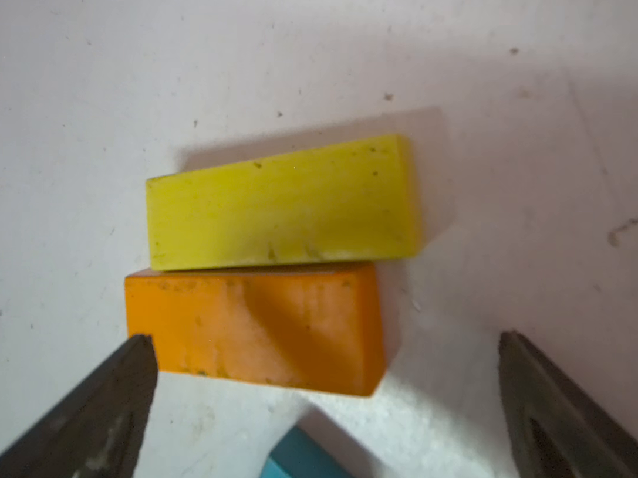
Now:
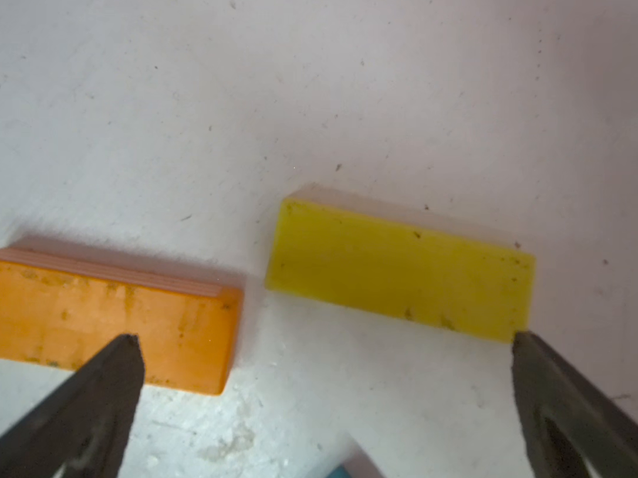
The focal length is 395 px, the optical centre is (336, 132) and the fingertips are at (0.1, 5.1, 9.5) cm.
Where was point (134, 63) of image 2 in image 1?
[52, 131]
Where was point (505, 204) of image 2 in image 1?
[357, 60]
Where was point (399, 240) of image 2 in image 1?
[244, 178]
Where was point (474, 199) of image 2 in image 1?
[322, 76]
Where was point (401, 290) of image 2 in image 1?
[259, 232]
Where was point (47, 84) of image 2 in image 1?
[19, 178]
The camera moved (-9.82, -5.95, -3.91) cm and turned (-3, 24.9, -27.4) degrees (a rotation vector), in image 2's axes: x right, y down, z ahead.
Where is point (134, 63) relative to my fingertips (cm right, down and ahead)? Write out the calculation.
Match in image 1: (52, 131)
Lens distortion: small
Corrected for the turn = (52, 131) rotated by (3, -24.9, 27.4) degrees = (-291, -169)
Shift in x = -291 − 134 = -425 px
Pixels from centre = -291 − 336 = -627 px
Depth = (focal length × move right − pixels from centre × move ahead) ÷ shift = (395 × (-9.82) − (-627) × (-3.91)) ÷ (-425) = (-3878.9 − 2451.57) ÷ (-425) = -6330.47 ÷ (-425) = 14.9 cm
Right of the camera ≈ -7.6 cm
Down from the camera ≈ -2.4 cm
From the fingertips = (right, down, depth) − fingertips = (-7.6, -2.4, 14.9) − (0.1, 5.1, 9.5) = (-7.7, -7.5, 5.4) cm
Between the fingers? no
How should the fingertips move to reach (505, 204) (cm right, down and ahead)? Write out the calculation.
Match in image 1: (357, 60)
Lens distortion: small
Corrected for the turn = (357, 60) rotated by (3, -24.9, 27.4) degrees = (224, 11)
Shift in x = 224 − 505 = -281 px
Pixels from centre = 224 − 336 = -112 px
Depth = (focal length × move right − pixels from centre × move ahead) ÷ shift = (395 × (-9.82) − (-112) × (-3.91)) ÷ (-281) = (-3878.9 − 437.92) ÷ (-281) = -4316.82 ÷ (-281) = 15.4 cm
Right of the camera = (x − centre x) × depth ÷ focal length = (505 − 336) × 15.4 ÷ 395 = 6.6 cm
Down from the camera = (y − centre y) × depth ÷ focal length = (204 − 132) × 15.4 ÷ 395 = 2.8 cm
From the fingertips = (right, down, depth) − fingertips = (6.6, 2.8, 15.4) − (0.1, 5.1, 9.5) = (6.5, -2.3, 5.9) cm
Between the fingers? no
